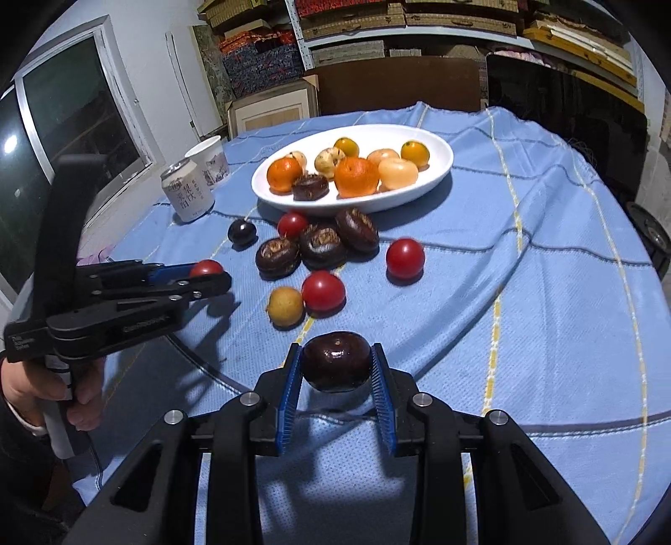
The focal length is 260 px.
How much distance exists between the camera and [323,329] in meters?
0.183

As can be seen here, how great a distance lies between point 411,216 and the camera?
0.245m

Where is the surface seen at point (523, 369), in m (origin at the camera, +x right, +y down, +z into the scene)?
(0.120, 0.054, 0.128)

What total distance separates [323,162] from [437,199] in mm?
141

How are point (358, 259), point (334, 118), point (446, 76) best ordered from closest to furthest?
point (358, 259) → point (334, 118) → point (446, 76)

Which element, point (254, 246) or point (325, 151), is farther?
point (325, 151)

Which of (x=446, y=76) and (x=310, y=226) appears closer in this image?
(x=310, y=226)

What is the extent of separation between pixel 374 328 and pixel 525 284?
128 millimetres

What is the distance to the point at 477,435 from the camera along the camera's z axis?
62mm

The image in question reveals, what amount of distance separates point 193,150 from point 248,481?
506mm

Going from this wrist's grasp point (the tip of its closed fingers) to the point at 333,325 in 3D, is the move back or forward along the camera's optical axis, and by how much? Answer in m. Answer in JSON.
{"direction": "forward", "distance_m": 0.055}

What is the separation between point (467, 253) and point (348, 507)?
0.207 metres

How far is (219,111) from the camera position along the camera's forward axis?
1.279 m

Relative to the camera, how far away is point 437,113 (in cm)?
45.8

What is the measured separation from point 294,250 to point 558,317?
0.225 metres

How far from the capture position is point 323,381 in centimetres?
10.2

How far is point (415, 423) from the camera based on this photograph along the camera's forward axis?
0.067 metres

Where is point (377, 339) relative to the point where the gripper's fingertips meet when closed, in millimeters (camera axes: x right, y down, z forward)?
(26, -1, 40)

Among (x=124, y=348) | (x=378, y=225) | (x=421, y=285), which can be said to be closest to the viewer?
(x=124, y=348)

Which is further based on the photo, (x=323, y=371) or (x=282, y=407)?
(x=323, y=371)

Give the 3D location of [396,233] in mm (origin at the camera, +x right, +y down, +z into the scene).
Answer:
(56, -49, 233)

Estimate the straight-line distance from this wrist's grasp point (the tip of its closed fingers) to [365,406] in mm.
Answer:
38

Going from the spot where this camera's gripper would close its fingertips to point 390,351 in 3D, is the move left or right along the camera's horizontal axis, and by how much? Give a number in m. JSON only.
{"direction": "right", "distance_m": 0.033}

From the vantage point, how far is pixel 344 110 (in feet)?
3.718

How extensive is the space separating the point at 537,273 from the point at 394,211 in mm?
154

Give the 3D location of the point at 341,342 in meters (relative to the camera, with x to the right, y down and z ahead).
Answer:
(0.002, 0.023, 0.105)

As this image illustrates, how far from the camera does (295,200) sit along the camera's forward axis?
0.946ft
